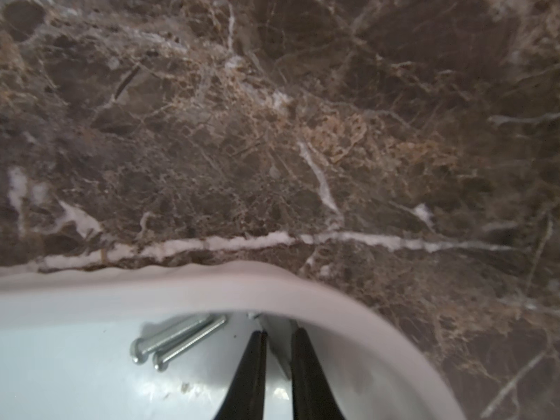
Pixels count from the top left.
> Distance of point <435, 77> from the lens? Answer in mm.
113 mm.
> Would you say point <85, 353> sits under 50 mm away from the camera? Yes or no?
No.
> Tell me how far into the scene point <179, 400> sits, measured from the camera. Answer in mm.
102 mm.
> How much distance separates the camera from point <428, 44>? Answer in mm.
113 mm.
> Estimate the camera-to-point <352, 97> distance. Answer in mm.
110 mm.
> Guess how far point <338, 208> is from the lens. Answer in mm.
110 mm.
